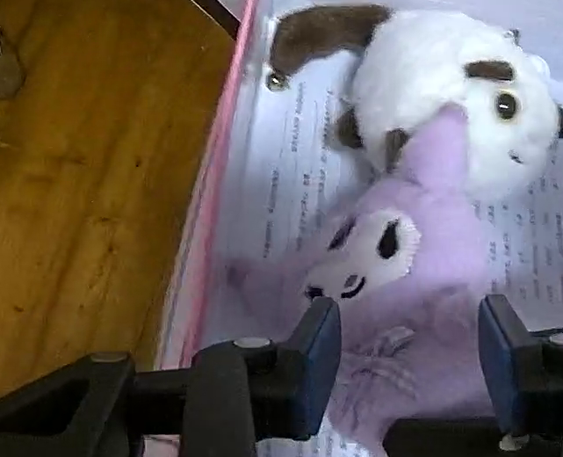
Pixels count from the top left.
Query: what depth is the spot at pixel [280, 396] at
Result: 4.2 inches
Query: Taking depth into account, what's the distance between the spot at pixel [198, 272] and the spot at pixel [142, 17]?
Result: 41.8 inches
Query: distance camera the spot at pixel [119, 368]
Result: 3.9 inches
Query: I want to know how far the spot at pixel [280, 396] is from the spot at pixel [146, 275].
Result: 33.8 inches
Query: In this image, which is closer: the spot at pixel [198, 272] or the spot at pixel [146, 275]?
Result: the spot at pixel [198, 272]
